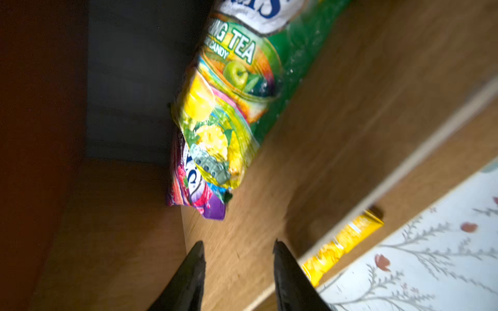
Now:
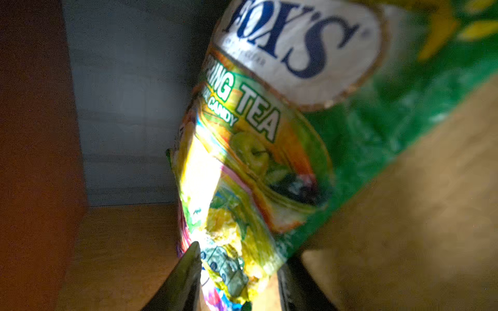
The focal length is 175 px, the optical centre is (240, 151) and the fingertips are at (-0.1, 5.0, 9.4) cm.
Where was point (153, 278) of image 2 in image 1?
[144, 217]
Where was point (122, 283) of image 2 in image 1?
[118, 217]
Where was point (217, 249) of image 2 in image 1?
[209, 157]
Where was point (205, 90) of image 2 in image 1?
[206, 39]
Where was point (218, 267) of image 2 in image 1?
[209, 169]
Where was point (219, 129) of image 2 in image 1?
[216, 63]
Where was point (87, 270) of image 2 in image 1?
[86, 204]
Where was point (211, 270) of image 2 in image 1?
[204, 171]
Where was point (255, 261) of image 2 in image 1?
[237, 154]
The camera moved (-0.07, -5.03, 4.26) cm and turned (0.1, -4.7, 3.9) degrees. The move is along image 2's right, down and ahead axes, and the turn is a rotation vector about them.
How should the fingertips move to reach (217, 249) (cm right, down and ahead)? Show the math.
In image 1: (209, 157)
Lens distortion: small
With the camera's turn undone = (209, 157) rotated by (-0.1, 4.7, -3.9) degrees = (224, 159)
Disparity in y = 159 - 249 = -90 px
Pixels from centre = 159 - 151 = 8 px
Depth = (focal length * move down - pixels from centre * move ahead) / disparity = (175 * (-5.03) - 8 * 4.26) / (-90) = (-880.25 - 34.08) / (-90) = -914.33 / (-90) = 10.2 cm
Right of the camera ~ -1.3 cm
Down from the camera ~ 5.4 cm
From the fingertips = (right, down, depth) - fingertips = (-1.3, 5.4, 10.2) - (-0.1, 5.0, 9.4) = (-1.2, 0.4, 0.8) cm
Would closing now pinch that exact spot? maybe
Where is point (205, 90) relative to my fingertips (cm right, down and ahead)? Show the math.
In image 1: (206, 39)
Lens distortion: small, but non-square pixels can throw off triangulation
Estimated depth ~ 9.6 cm
Right of the camera ~ -1.9 cm
Down from the camera ~ -3.1 cm
From the fingertips = (right, down, depth) - fingertips = (-1.9, -3.1, 9.6) - (-0.1, 5.0, 9.4) = (-1.8, -8.1, 0.2) cm
Would closing now pinch that exact spot? no
